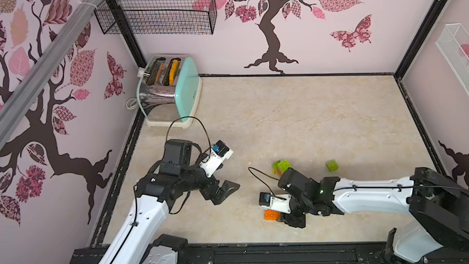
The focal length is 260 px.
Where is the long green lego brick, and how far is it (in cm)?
(280, 167), 82.0 cm
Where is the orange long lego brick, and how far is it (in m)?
(269, 214), 0.832 m
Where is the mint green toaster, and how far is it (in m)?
(169, 88), 0.951 m
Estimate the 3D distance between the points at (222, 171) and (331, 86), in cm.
61.9
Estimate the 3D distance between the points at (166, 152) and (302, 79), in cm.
75.9
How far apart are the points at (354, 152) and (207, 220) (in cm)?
58.2
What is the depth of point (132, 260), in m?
0.447
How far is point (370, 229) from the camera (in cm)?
82.0
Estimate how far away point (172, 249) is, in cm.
63.9
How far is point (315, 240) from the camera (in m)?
0.796
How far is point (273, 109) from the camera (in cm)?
111.3
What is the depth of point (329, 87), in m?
1.195
